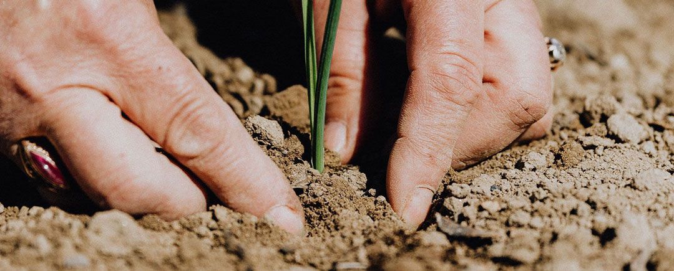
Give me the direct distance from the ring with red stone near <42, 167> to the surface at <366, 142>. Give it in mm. 110 millimeters
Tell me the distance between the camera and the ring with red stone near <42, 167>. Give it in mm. 191 millimeters
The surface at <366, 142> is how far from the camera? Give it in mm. 252 millimeters
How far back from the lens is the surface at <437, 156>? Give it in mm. 217 millimeters
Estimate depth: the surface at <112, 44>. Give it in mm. 186 millimeters
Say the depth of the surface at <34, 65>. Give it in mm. 185 millimeters
